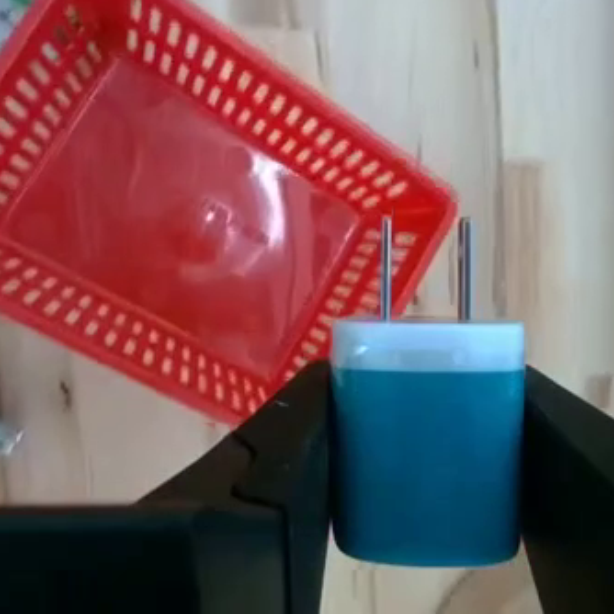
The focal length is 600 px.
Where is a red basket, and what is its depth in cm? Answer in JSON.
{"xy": [147, 199], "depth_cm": 23.9}
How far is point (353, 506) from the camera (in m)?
0.09
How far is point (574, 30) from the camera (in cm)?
30.9
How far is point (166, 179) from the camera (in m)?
0.24
